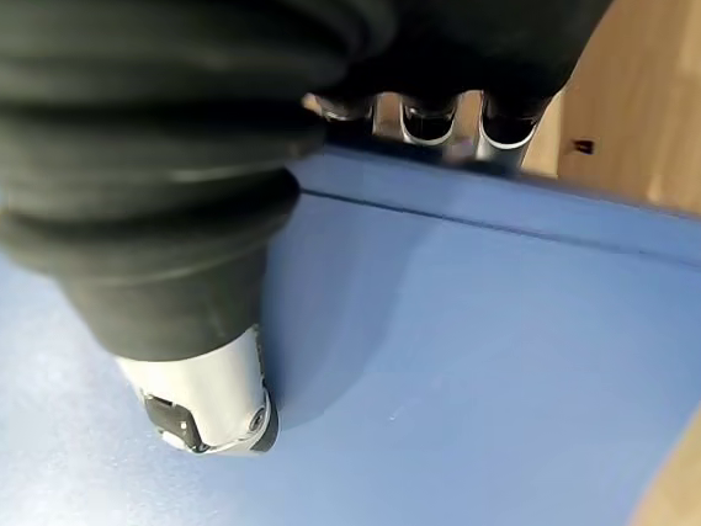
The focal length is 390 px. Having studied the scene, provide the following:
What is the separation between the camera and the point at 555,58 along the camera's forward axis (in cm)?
8.7

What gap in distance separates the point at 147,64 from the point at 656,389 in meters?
0.181

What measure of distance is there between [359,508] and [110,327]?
128 millimetres

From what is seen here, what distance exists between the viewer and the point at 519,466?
152 mm

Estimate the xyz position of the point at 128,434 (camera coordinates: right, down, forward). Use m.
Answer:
(-0.080, 0.062, 0.136)

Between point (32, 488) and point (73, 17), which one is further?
point (32, 488)

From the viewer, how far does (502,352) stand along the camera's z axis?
0.137 metres

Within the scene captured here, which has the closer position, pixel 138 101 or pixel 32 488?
pixel 138 101

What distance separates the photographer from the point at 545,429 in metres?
0.147

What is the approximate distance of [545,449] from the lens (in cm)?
15.1

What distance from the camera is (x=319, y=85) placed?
0.064 meters

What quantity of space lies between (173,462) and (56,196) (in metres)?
0.119

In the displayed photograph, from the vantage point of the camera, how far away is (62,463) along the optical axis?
141 mm

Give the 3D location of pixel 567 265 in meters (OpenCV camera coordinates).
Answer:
(0.067, 0.001, 0.122)

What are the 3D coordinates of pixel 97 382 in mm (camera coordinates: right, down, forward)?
(-87, 41, 131)

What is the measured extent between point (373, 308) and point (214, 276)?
0.066 meters

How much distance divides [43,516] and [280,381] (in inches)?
4.53

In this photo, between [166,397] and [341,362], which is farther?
[341,362]

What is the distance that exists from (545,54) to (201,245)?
0.258 feet

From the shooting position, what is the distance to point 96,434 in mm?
138

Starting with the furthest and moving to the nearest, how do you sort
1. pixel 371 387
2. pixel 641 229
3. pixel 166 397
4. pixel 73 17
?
pixel 371 387 > pixel 641 229 > pixel 166 397 > pixel 73 17

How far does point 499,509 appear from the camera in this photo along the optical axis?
157 mm

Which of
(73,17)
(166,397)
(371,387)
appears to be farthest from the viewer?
(371,387)
